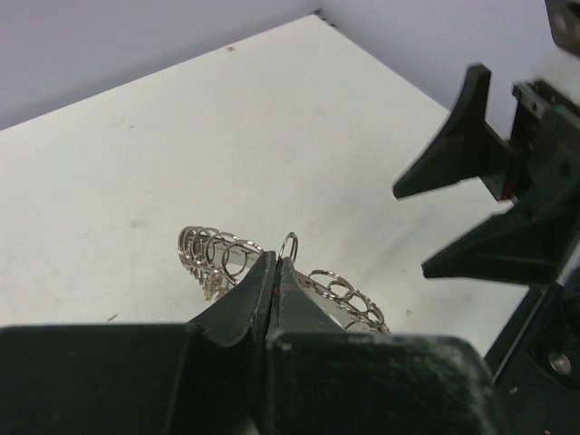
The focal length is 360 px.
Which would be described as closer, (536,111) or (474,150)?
(536,111)

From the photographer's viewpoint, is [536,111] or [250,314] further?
[536,111]

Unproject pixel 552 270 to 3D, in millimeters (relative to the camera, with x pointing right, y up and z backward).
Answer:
(179, -33, -238)

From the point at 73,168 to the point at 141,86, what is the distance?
0.201 metres

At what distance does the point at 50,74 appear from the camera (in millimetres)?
532

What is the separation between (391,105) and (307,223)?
34.3 cm

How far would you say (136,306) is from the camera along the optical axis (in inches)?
16.81

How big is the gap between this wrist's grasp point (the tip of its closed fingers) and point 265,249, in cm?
34.9

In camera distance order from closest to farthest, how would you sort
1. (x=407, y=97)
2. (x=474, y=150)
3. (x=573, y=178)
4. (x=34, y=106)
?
(x=573, y=178) < (x=474, y=150) < (x=34, y=106) < (x=407, y=97)

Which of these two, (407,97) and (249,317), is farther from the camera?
(407,97)

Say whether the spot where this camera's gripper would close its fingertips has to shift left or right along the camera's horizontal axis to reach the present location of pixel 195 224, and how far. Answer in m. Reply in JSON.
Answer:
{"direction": "left", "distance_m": 0.125}

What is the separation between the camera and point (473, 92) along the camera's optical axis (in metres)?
0.259

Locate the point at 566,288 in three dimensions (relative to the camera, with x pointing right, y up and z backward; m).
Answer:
(0.425, -0.102, -0.537)

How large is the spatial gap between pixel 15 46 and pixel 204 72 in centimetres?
28.9

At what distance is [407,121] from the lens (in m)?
0.689

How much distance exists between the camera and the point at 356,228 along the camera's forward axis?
0.539 meters

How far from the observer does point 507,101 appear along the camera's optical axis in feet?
2.266

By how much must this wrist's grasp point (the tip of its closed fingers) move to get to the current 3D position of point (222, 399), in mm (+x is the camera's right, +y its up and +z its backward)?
(-5, -10, 95)

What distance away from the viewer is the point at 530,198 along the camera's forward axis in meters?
0.228

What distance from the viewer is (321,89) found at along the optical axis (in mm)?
699

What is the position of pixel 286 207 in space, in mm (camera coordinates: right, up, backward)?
(-2, 22, -539)

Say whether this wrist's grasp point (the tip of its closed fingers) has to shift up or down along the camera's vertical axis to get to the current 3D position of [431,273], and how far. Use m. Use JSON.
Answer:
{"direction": "down", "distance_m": 0.021}

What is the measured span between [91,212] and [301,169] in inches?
12.38

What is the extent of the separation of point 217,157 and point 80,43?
264mm

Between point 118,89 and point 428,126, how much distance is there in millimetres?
575

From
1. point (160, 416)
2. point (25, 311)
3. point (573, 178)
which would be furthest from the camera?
point (25, 311)

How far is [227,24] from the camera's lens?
70.5 cm
